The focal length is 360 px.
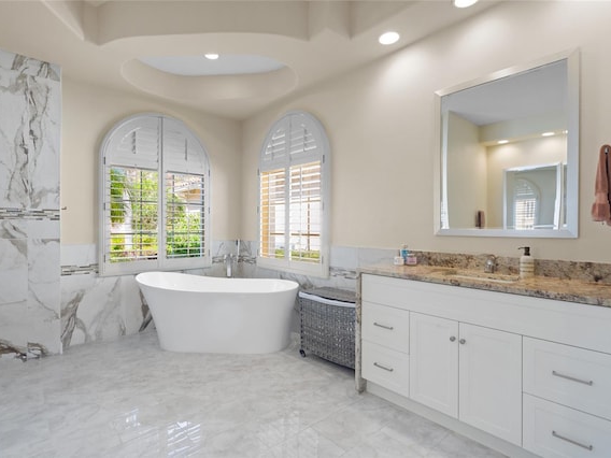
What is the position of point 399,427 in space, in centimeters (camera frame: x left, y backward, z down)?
(-56, -214, 119)

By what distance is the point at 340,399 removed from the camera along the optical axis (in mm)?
2467

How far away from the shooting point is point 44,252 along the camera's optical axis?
3260mm

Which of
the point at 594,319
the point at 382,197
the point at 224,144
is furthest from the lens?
the point at 224,144

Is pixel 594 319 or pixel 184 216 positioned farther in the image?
pixel 184 216

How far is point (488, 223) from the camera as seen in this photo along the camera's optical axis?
94.4 inches

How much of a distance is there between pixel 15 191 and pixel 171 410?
239 centimetres

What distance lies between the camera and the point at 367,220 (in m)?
3.20

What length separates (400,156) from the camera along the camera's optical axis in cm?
293

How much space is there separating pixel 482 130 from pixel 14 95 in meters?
3.85

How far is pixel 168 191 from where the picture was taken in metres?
4.15

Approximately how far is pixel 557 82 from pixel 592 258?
3.42ft

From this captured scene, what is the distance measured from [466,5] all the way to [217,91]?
2688 mm

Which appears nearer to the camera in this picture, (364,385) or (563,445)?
(563,445)

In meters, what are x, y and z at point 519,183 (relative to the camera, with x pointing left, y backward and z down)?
(-1.35, -2.25, -0.29)

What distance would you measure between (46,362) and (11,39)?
2716 millimetres

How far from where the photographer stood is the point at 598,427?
1542mm

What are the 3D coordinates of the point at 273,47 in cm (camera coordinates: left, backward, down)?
(27, -296, -151)

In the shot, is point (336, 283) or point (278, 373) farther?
point (336, 283)

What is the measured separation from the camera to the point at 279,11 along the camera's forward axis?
2.76m

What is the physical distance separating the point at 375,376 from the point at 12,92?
381cm

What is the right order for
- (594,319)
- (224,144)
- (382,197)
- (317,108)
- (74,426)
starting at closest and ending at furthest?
1. (594,319)
2. (74,426)
3. (382,197)
4. (317,108)
5. (224,144)

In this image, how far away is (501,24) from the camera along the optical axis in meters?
2.34
